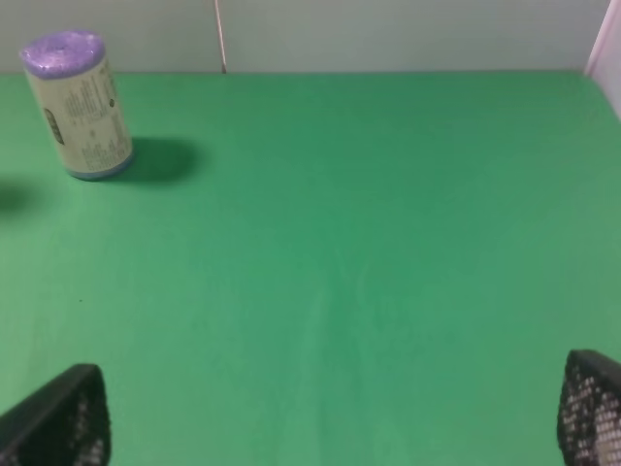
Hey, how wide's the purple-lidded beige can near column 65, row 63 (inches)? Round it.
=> about 2 inches
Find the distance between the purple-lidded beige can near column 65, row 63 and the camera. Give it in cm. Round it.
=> about 44 centimeters
